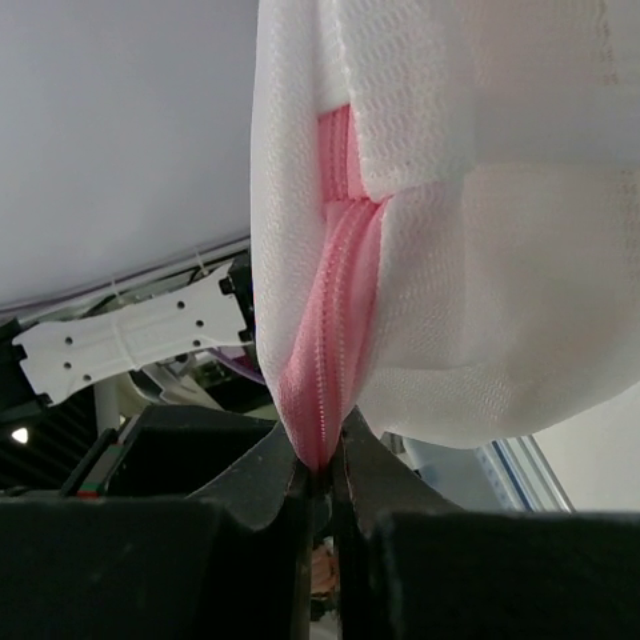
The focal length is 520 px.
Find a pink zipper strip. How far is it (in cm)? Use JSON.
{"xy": [322, 376], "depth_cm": 8.9}
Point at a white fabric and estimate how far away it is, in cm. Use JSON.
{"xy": [566, 152], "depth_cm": 9.9}
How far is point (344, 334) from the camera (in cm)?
8.9
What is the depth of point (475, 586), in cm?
3.0
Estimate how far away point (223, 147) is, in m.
0.71
